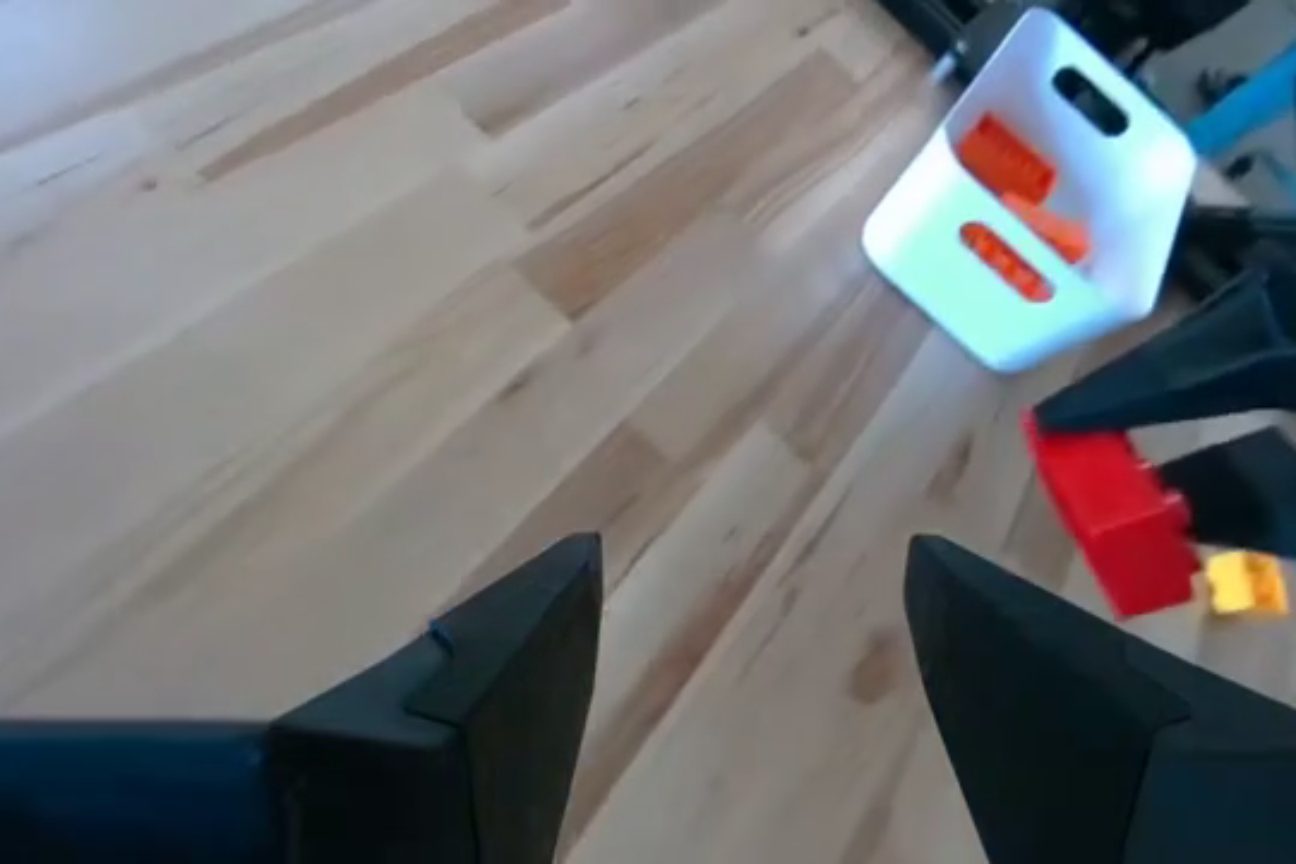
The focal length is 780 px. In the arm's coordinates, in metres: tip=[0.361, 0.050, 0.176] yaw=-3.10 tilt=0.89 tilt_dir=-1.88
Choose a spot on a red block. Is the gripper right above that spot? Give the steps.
Red block: pixel (1126, 517)
Spot straight below the gripper: (505, 727)
Error right in the image ≈ 0.146 m
Error up in the image ≈ 0.049 m
Image right, in the arm's axes = (cos(yaw), sin(yaw)) = (cos(-3.10), sin(-3.10)) = (-0.999, -0.042)
Image up, in the arm's axes = (-sin(yaw), cos(yaw)) = (0.042, -0.999)
Move = error right × image right + error up × image up = 0.146 × (-0.999, -0.042) + 0.049 × (0.042, -0.999) = (-0.144, -0.055) m
New position = tip + move = (0.361, 0.050) + (-0.144, -0.055) = (0.217, -0.005) m
Length of the move = √((-0.144)² + (-0.055)²) = 0.154 m
Lined up (within 0.02 m)? 0.154 ≥ 0.02, so no
